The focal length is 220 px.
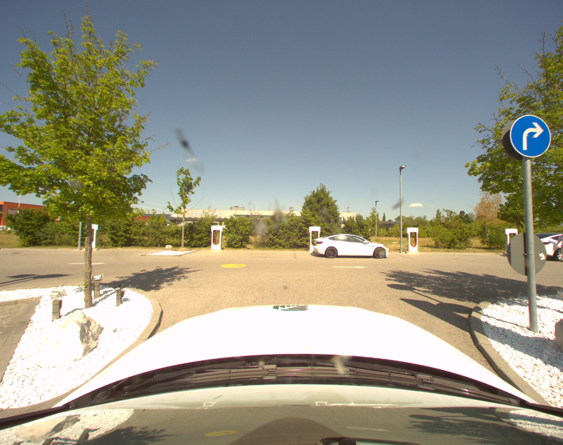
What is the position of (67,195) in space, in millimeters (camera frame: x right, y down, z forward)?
(-3364, -414, 3504)

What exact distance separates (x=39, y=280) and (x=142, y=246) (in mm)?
13710

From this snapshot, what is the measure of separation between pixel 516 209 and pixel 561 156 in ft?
5.55

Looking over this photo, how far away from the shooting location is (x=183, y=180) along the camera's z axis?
15.6 meters

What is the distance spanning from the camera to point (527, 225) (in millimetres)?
3921

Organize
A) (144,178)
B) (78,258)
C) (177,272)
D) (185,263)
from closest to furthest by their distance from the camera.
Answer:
1. (144,178)
2. (177,272)
3. (185,263)
4. (78,258)

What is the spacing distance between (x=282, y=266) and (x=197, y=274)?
10.5ft

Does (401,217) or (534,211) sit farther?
(401,217)

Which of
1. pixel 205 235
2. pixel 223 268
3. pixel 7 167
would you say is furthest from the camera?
pixel 205 235

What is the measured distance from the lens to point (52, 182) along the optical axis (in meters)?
3.55

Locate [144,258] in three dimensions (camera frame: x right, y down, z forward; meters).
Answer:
(-7.11, 1.88, 11.45)

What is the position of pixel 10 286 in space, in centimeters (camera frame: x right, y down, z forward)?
(-647, 151, 535)

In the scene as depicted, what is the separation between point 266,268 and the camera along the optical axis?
8403mm

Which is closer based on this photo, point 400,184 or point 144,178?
point 144,178

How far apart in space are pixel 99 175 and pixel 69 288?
12.1ft

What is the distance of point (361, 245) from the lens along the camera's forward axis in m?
12.7

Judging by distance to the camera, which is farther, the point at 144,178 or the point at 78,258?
the point at 78,258

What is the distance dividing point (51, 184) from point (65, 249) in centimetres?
1736

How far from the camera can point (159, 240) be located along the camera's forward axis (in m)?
18.4

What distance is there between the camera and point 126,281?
19.4 feet

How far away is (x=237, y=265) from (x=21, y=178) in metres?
6.62

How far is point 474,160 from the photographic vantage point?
4.39 meters

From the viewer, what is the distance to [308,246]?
1783 centimetres
